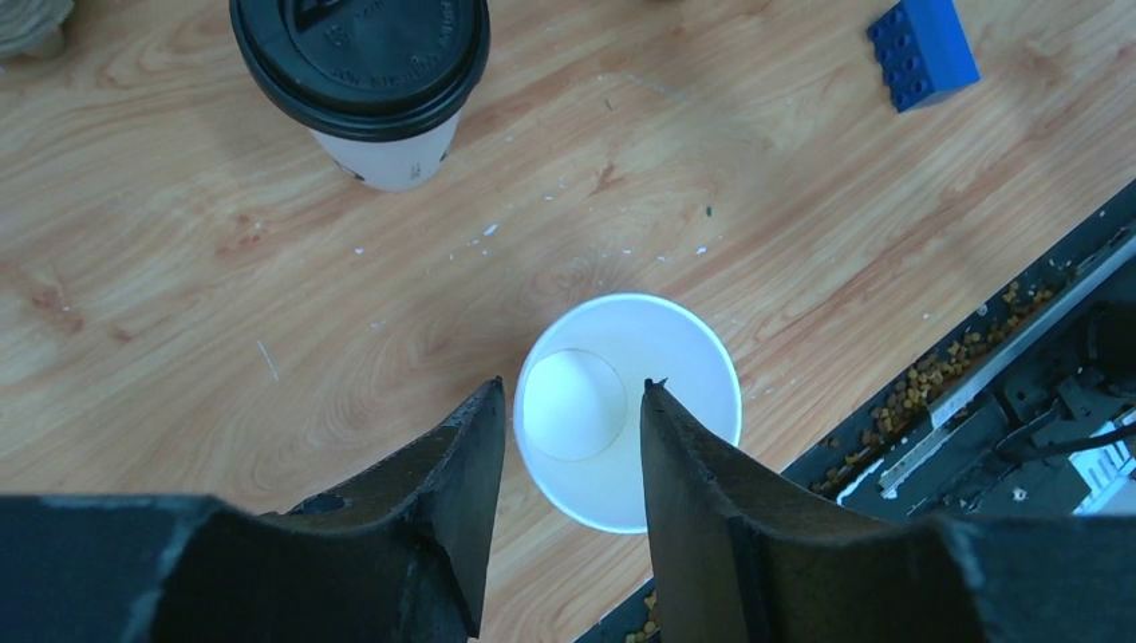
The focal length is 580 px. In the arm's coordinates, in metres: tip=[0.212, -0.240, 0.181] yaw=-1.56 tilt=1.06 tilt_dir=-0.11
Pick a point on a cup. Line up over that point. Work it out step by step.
Cup: pixel (628, 340)
Where the gripper would land: (507, 407)
Offset right in the image ≈ 0.050 m
Offset up in the image ≈ 0.030 m
Image right, in the arm's axes = (cos(yaw), sin(yaw)) = (cos(-1.56), sin(-1.56)) = (0.011, -1.000)
Image up, in the arm's axes = (-sin(yaw), cos(yaw)) = (1.000, 0.011)
Move = offset right × image right + offset up × image up = 0.050 × (0.011, -1.000) + 0.030 × (1.000, 0.011) = (0.031, -0.050) m
Target = tip + move = (0.212, -0.240) + (0.031, -0.050) = (0.243, -0.290) m
Length of the move = √(0.031² + (-0.050)²) = 0.059 m
Lined up to begin with (within 0.02 m)? 0.059 ≥ 0.02, so no
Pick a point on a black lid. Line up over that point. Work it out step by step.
Black lid: pixel (369, 66)
Where the gripper would land: (507, 407)
Offset right in the image ≈ -0.064 m
Offset up in the image ≈ 0.115 m
Image right, in the arm's axes = (cos(yaw), sin(yaw)) = (cos(-1.56), sin(-1.56)) = (0.011, -1.000)
Image up, in the arm's axes = (-sin(yaw), cos(yaw)) = (1.000, 0.011)
Move = offset right × image right + offset up × image up = -0.064 × (0.011, -1.000) + 0.115 × (1.000, 0.011) = (0.114, 0.065) m
Target = tip + move = (0.212, -0.240) + (0.114, 0.065) = (0.326, -0.175) m
Length of the move = √(0.114² + 0.065²) = 0.131 m
Lined up to begin with (within 0.02 m)? 0.131 ≥ 0.02, so no
